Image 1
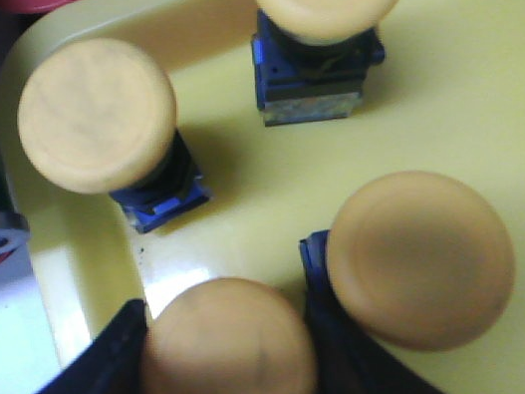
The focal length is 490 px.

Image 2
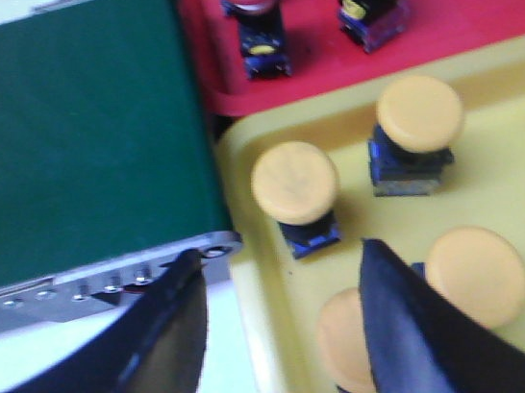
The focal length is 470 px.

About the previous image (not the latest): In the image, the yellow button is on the left.
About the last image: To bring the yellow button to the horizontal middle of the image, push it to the left.
